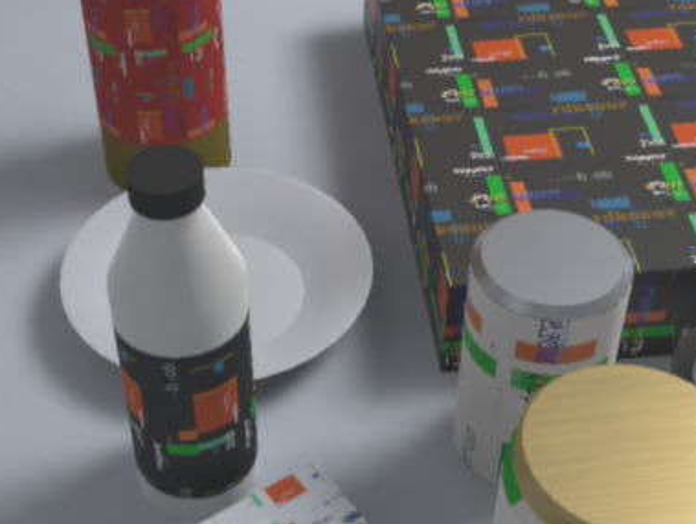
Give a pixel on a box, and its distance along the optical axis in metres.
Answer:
(603, 122), 0.717 metres

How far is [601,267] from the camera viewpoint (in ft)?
1.796

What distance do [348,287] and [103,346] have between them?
5.15 inches

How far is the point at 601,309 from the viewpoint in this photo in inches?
21.04

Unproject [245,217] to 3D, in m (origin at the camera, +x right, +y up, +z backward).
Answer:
(-0.058, 0.025, -0.740)

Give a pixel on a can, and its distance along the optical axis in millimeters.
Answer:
(533, 320), 534 millimeters

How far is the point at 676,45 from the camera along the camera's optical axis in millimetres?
770

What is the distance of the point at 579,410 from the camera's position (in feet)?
1.597

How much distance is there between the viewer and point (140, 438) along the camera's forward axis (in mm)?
575

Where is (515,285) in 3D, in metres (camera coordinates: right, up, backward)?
(0.067, -0.010, -0.539)

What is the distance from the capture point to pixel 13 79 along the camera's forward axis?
851 millimetres

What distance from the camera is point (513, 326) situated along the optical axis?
541 mm

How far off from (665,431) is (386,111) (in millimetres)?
371

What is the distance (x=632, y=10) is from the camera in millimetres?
796
